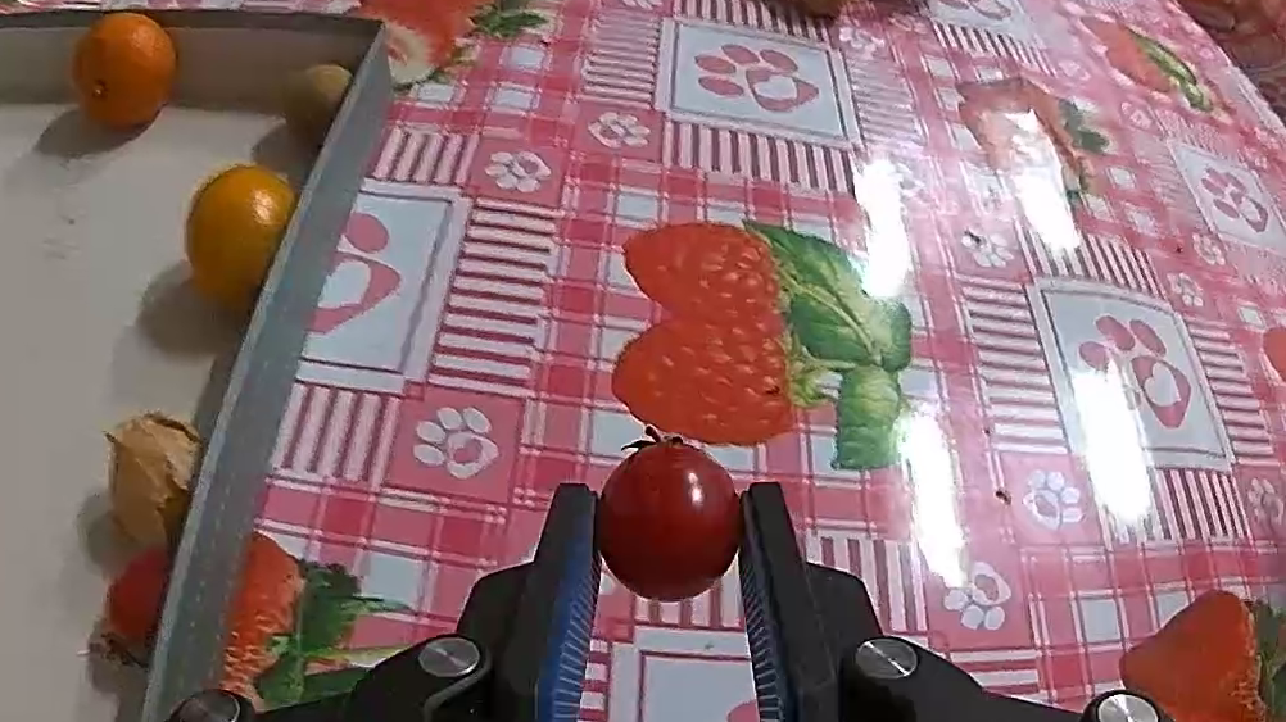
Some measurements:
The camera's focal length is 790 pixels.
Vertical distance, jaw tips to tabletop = 0.045 m
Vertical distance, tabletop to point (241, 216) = 0.034 m
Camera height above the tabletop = 0.166 m
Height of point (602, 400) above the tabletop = 0.000 m
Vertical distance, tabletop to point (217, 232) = 0.031 m
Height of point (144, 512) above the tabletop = 0.023 m
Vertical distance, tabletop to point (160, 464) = 0.028 m
